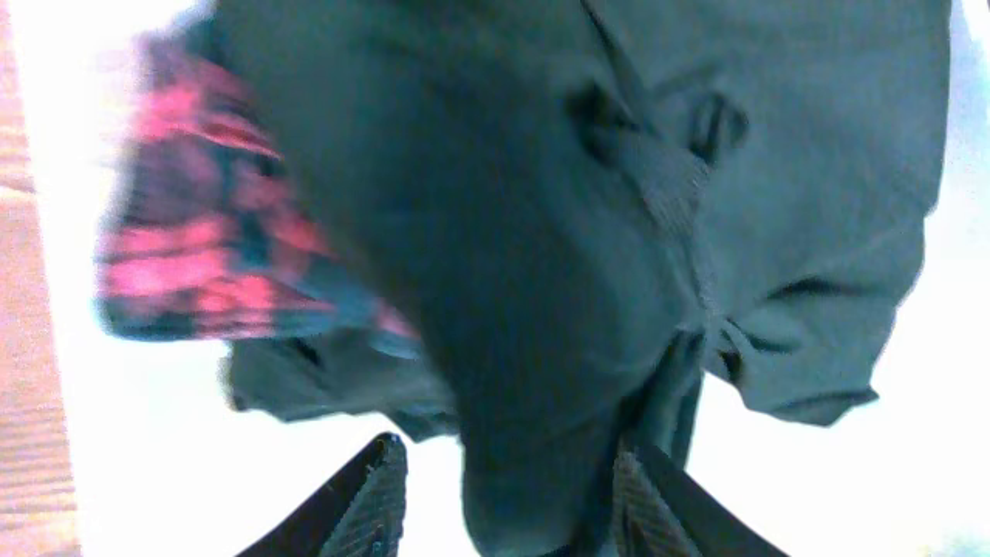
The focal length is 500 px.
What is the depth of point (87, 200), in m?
0.290
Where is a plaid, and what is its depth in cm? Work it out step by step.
Position in the image: (218, 265)
Endpoints: (104, 315), (293, 189)
Span in pixels = sqrt((293 - 104)^2 + (315 - 189)^2) = 227 px
Real span ≈ 7.6 cm
Distance from the camera = focal length * real span / span in pixels = 500 * 7.6 / 227 = 16.7 cm
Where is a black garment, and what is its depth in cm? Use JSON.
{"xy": [548, 268], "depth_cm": 15.1}
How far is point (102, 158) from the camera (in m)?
0.292
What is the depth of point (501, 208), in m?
0.158
